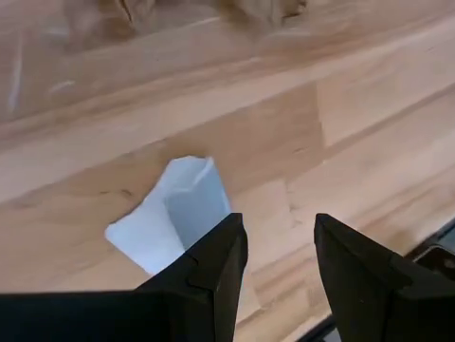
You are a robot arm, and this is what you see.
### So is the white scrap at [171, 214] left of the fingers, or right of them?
left

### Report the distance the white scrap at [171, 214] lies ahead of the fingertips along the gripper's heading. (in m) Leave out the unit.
0.040

